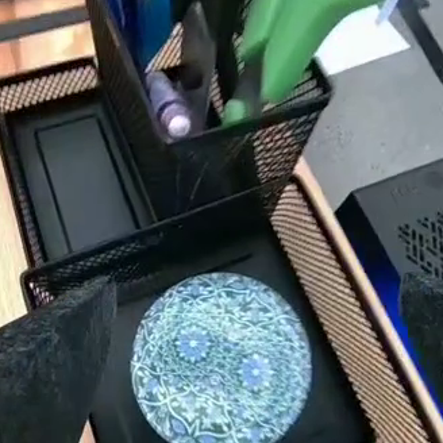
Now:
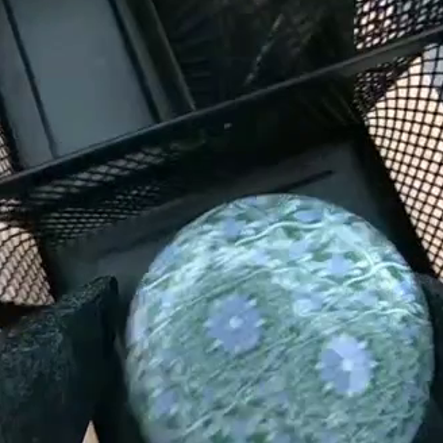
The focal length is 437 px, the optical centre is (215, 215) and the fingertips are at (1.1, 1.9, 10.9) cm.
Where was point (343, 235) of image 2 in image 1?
[259, 298]
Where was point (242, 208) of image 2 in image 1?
[201, 279]
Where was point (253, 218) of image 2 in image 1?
[207, 285]
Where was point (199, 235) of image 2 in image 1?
[176, 293]
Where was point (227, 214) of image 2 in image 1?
[193, 282]
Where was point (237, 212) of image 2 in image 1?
[198, 281]
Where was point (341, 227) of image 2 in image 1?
[259, 293]
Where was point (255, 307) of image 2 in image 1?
[205, 335]
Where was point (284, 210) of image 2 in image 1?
[226, 281]
